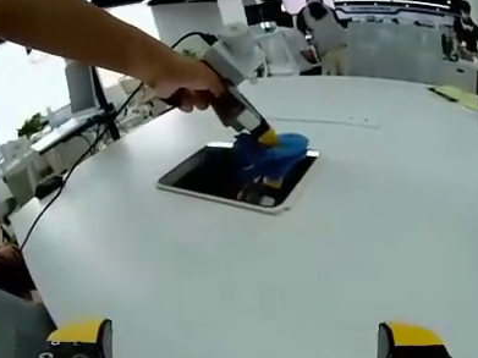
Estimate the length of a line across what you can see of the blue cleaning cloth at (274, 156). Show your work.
Real span ~ 10.3 cm
Edges: (236, 158), (303, 156)
Span in pixels = sqrt((303 - 236)**2 + (158 - 156)**2) = 67 px
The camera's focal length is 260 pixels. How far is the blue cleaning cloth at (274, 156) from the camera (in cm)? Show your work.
Depth = focal length * real span / span in pixels = 260 * 10.3 / 67 = 40.0 cm
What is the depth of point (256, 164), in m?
0.377
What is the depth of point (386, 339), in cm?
8.2
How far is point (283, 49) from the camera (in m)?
2.003
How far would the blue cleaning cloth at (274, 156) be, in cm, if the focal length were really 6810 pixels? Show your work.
Depth = focal length * real span / span in pixels = 6810 * 10.3 / 67 = 1046.9 cm
